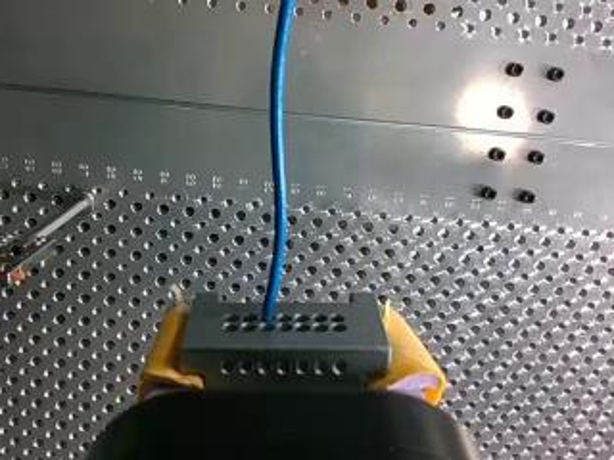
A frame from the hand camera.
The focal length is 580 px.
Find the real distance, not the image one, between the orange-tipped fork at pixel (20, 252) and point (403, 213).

Around 27.3 cm

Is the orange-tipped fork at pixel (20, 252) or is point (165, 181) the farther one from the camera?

Point (165, 181)

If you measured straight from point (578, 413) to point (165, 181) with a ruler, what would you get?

Around 40.2 cm

